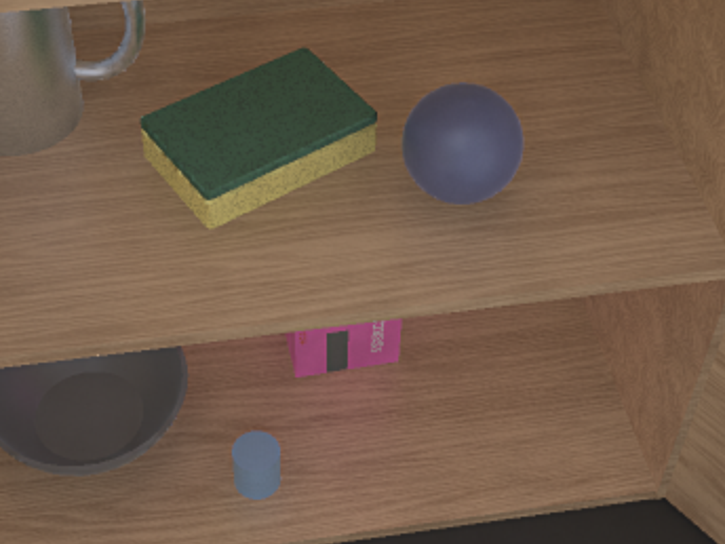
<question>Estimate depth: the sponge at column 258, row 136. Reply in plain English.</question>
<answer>That's 24.6 inches.</answer>
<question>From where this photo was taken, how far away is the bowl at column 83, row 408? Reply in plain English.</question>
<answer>30.4 inches.</answer>
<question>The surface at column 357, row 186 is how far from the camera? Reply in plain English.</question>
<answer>Close to 25.2 inches.</answer>
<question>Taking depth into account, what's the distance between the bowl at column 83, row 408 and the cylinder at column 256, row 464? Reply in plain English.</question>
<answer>My estimate is 4.7 inches.</answer>
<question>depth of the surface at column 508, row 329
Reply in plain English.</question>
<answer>The camera is 32.6 inches from the surface at column 508, row 329.</answer>
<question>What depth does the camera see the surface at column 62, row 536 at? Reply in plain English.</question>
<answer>About 28.4 inches from the camera.</answer>
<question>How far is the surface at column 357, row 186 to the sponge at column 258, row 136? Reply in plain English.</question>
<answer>Looks like 2.2 inches.</answer>
